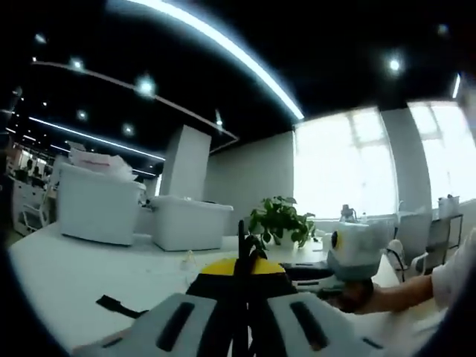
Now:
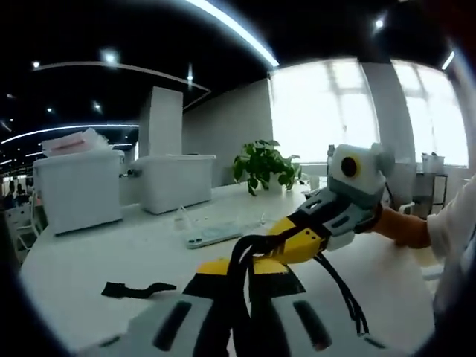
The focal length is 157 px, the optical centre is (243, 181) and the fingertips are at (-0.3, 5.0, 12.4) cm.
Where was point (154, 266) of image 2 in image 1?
[152, 296]
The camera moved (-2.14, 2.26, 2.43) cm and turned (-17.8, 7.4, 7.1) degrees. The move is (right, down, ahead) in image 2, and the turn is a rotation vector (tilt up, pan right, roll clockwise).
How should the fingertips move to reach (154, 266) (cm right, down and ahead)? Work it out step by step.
Match in image 1: (152, 296)
Lens distortion: too large to triangulate
Depth ~ 23.9 cm
Right of the camera ~ -17.5 cm
Down from the camera ~ 16.8 cm
From the fingertips = (right, down, depth) - fingertips = (-17.5, 16.8, 23.9) - (-0.3, 5.0, 12.4) = (-17.2, 11.8, 11.5) cm
Between the fingers? no
